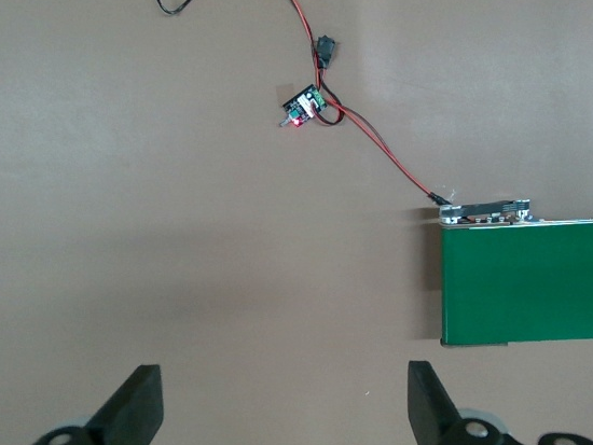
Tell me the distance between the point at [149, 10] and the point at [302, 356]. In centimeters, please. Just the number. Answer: 51.5
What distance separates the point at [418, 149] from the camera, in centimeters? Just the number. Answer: 55.2
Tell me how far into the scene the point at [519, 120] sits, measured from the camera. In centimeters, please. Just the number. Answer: 53.8
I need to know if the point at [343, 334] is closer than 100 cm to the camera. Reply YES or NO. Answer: YES
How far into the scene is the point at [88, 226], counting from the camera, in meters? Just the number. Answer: 0.595
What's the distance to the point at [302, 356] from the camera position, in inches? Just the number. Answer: 23.9
